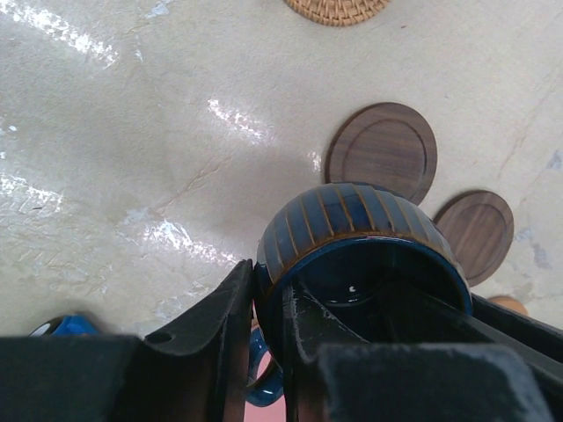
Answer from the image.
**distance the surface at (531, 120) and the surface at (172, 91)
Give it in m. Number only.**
0.283

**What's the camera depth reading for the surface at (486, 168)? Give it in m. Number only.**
0.282

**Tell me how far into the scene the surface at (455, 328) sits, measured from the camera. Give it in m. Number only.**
0.112

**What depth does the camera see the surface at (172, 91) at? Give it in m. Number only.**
0.202

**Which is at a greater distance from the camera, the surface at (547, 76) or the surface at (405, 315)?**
surface at (547, 76)

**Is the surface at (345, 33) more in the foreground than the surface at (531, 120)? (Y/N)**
Y

